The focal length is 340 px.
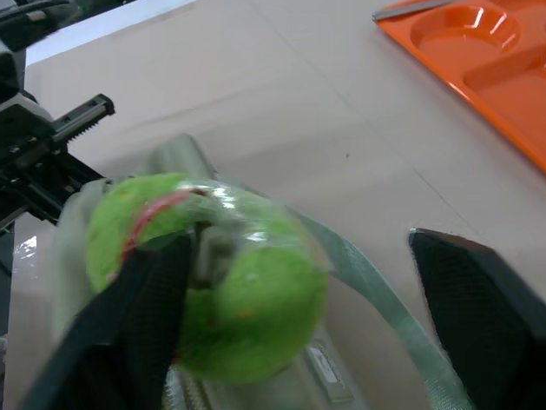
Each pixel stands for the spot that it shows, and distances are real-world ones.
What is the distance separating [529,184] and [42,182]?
0.331 metres

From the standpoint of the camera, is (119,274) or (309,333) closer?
(119,274)

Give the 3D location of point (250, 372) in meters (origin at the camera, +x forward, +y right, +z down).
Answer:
(0.089, -0.006, 0.044)

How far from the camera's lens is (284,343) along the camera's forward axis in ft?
0.294

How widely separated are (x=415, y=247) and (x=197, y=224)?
0.208 feet

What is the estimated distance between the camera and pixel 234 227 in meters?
0.096

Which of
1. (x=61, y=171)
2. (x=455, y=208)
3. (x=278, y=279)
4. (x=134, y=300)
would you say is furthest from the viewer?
(x=455, y=208)

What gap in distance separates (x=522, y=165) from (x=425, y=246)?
0.796 feet

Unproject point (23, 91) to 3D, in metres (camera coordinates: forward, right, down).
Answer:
(0.189, -0.141, -0.064)

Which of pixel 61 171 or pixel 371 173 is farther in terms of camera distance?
pixel 371 173

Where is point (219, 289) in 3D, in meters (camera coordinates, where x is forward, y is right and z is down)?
(0.092, -0.014, 0.023)

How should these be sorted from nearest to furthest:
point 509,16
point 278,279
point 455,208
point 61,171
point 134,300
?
point 134,300
point 278,279
point 61,171
point 455,208
point 509,16

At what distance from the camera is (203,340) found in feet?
0.293

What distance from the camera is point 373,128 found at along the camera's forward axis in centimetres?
32.7

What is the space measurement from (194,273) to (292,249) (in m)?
0.028

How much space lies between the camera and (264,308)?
87 millimetres

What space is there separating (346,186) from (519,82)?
0.204 m

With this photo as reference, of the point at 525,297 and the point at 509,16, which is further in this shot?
the point at 509,16

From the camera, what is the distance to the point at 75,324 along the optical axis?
0.061 m

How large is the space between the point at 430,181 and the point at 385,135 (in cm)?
6.6

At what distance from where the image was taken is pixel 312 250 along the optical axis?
0.094m

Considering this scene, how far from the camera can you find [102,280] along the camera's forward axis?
0.104m

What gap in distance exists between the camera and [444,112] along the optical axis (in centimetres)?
32.1
